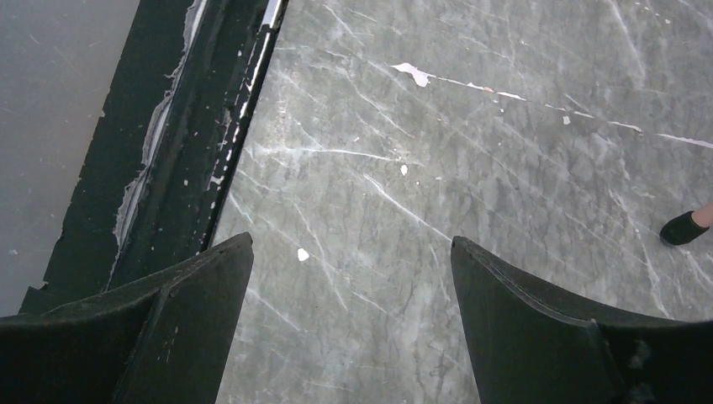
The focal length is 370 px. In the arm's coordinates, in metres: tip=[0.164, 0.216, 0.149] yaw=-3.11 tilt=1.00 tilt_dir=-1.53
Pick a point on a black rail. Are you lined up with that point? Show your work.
Black rail: pixel (185, 143)
Going straight down, the gripper lands at: (357, 246)
Gap right in the image: about -0.143 m
Gap up in the image: about 0.085 m
Image right, in the arm's axes = (cos(yaw), sin(yaw)) = (cos(-3.11), sin(-3.11)) = (-1.000, -0.032)
Image up, in the arm's axes = (-sin(yaw), cos(yaw)) = (0.032, -1.000)
Move = gap right * image right + gap up * image up = -0.143 * (-1.000, -0.032) + 0.085 * (0.032, -1.000) = (0.146, -0.080) m
New position = tip + move = (0.164, 0.216) + (0.146, -0.080) = (0.310, 0.136) m
Length of the move = sqrt(0.146^2 + (-0.080)^2) = 0.166 m
Lined up (within 0.02 m)? 0.166 >= 0.02, so no
